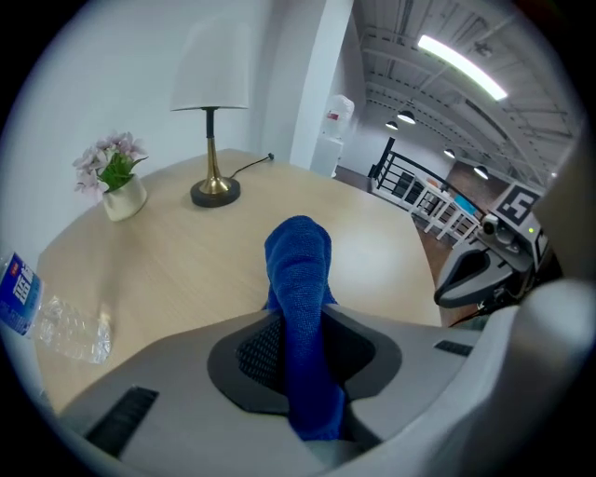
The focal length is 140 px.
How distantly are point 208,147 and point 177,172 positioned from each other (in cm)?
29.4

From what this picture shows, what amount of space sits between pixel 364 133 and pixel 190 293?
17.490 feet

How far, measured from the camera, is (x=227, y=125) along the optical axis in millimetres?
597

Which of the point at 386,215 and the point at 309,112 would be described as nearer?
the point at 386,215

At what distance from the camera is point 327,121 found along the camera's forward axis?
1196 mm

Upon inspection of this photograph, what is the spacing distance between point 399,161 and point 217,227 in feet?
15.995

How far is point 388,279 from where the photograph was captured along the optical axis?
24.9cm

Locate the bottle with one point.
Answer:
(36,313)

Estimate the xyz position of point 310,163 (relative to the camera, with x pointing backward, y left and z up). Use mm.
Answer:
(-1418, -134, 795)

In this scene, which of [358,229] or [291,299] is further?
[358,229]

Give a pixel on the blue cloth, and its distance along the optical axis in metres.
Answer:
[299,257], 0.100 metres

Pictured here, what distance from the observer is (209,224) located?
0.264 metres

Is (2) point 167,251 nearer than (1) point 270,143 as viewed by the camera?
Yes

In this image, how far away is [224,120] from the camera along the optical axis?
56.5 centimetres

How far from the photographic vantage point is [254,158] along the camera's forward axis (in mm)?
599

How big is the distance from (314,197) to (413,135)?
17.856ft

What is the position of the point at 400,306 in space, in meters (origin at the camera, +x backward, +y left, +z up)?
(-0.210, -0.189, -0.128)

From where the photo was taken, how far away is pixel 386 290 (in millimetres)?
231

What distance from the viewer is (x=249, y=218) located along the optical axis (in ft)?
0.979
